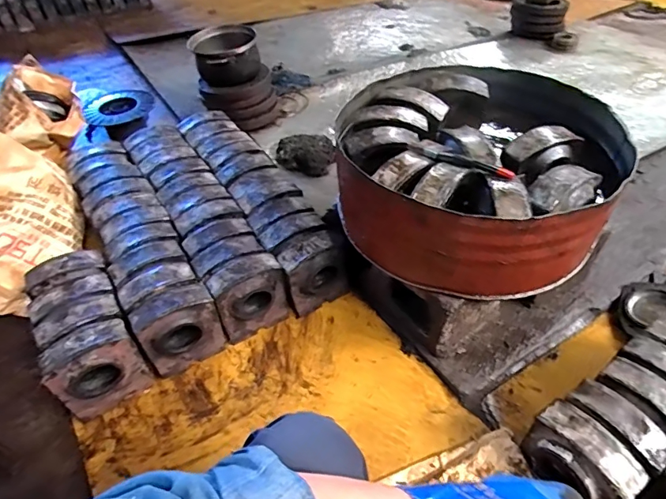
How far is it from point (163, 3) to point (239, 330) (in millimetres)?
2219

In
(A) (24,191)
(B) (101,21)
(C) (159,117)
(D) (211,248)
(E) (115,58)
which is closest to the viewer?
(D) (211,248)

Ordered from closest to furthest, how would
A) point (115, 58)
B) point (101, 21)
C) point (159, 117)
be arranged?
point (159, 117) < point (115, 58) < point (101, 21)

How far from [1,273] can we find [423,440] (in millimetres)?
1004

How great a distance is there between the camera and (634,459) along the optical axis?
0.666 meters

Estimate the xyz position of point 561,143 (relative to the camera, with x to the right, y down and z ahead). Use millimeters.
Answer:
(427, -199, 852)

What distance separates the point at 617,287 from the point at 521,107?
18.31 inches

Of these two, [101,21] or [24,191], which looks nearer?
[24,191]

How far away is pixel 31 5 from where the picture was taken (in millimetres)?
2287

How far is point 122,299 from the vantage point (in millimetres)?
912

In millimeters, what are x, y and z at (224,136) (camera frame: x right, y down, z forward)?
(-302, -316, 1281)

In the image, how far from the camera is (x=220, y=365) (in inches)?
39.08

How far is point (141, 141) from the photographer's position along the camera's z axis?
131.5cm

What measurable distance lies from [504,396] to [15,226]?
1.149 m

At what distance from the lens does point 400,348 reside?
3.255ft

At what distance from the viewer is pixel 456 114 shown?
1050 millimetres

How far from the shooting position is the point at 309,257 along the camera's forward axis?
0.965 m

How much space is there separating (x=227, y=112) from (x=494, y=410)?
1.129 m

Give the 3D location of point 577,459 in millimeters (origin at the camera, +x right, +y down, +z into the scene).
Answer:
(364, 313, 678)

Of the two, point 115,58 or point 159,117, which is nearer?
point 159,117

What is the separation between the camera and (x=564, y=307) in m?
1.017

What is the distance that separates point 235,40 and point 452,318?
1074mm

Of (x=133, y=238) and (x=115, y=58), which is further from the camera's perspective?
(x=115, y=58)
